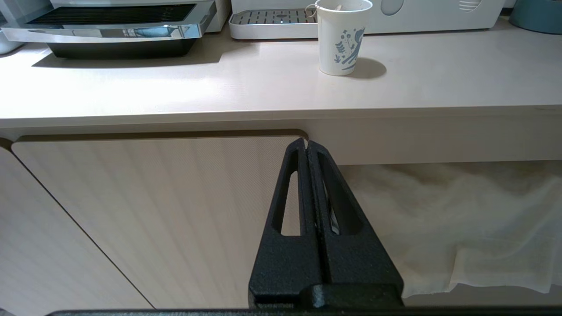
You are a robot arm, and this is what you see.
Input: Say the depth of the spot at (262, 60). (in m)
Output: The camera is 0.460 m from the spot at (262, 60).
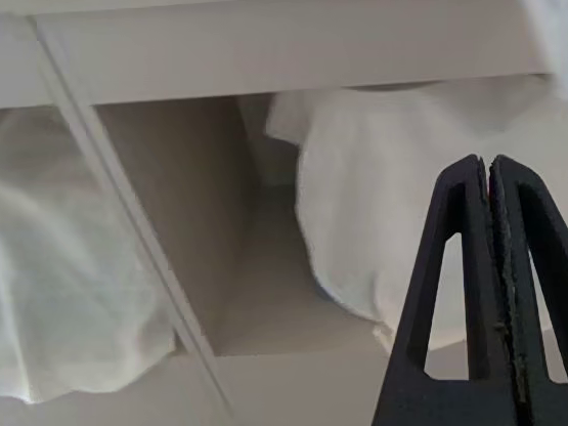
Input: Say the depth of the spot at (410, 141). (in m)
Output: The camera is 0.733 m from the spot at (410, 141).
